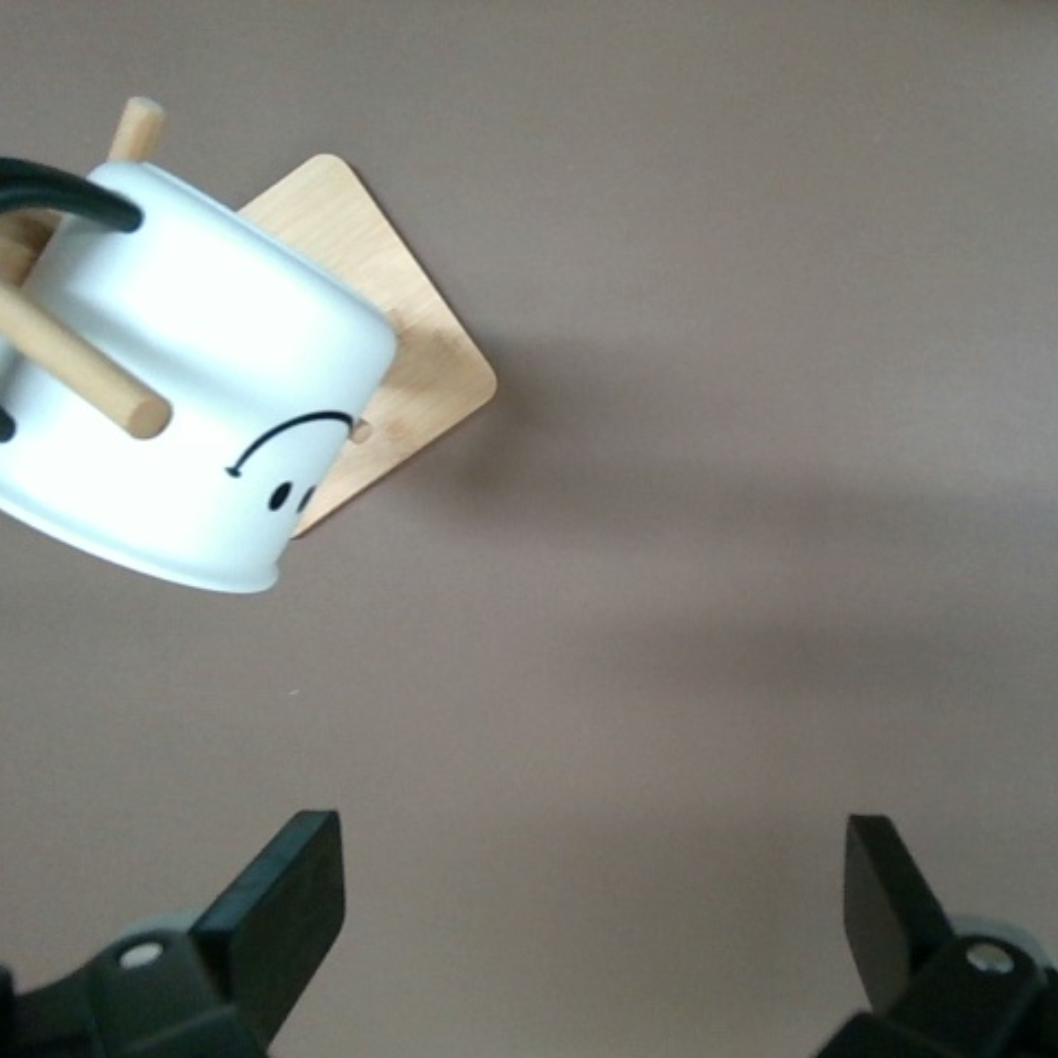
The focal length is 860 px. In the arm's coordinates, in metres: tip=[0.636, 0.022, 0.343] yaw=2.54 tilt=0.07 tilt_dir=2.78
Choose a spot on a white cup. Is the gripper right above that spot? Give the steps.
White cup: at (267, 353)
Going straight down, the gripper lands at: (595, 601)
Offset right in the image ~ -0.080 m
Offset up in the image ~ 0.106 m
Image right, in the arm's axes = (cos(yaw), sin(yaw)) = (cos(2.54), sin(2.54)) = (-0.824, 0.566)
Image up, in the arm's axes = (-sin(yaw), cos(yaw)) = (-0.566, -0.824)
Move = offset right * image right + offset up * image up = -0.080 * (-0.824, 0.566) + 0.106 * (-0.566, -0.824) = (0.006, -0.133) m
Goal = tip + move = (0.636, 0.022) + (0.006, -0.133) = (0.642, -0.111) m
Distance to move = sqrt(0.006**2 + (-0.133)**2) = 0.133 m
Lined up (within 0.02 m)? 0.133 >= 0.02, so no
